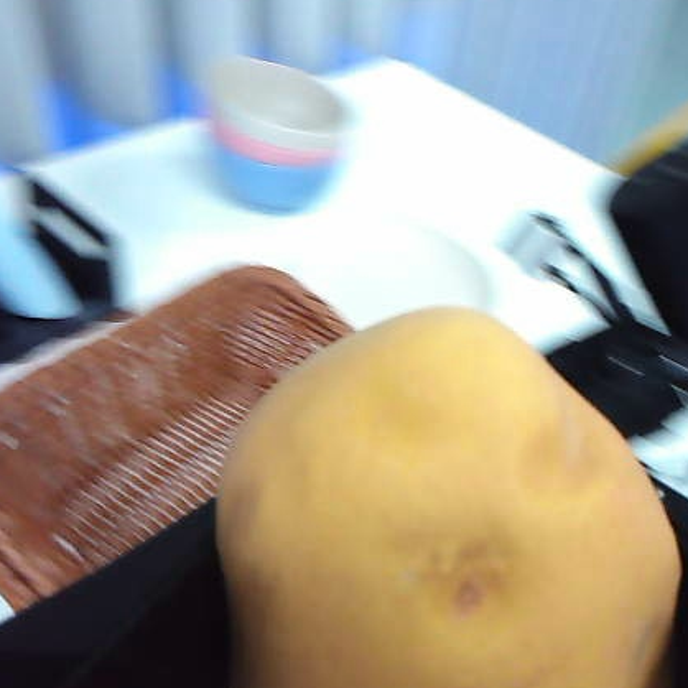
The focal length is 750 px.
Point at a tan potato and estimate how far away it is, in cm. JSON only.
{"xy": [441, 534], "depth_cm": 7.9}
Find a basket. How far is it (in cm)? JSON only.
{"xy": [106, 427], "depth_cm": 45.9}
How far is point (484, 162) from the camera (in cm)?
98.0
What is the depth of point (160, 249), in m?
0.70
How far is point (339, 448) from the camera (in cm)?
8.3
